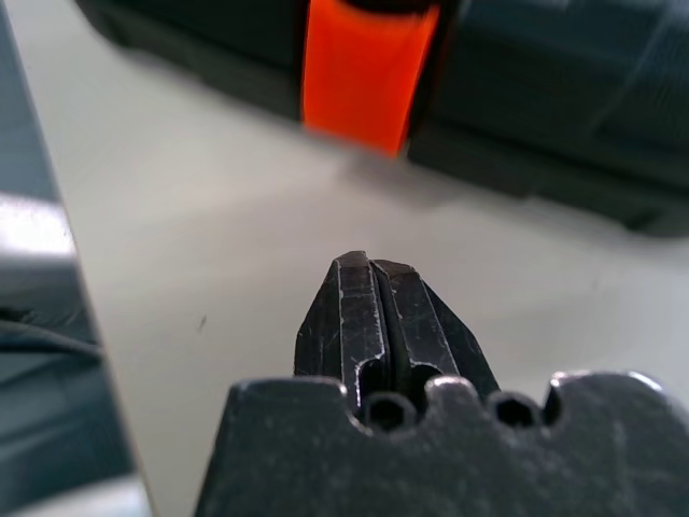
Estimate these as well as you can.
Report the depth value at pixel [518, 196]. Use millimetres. Approx. 128 millimetres.
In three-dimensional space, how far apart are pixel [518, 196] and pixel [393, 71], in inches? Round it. Approx. 2 inches.
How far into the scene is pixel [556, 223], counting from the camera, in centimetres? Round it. Approx. 13 centimetres.
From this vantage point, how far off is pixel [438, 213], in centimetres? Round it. Approx. 13 centimetres.
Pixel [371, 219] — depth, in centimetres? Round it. Approx. 12 centimetres.
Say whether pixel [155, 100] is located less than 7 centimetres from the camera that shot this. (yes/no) No.
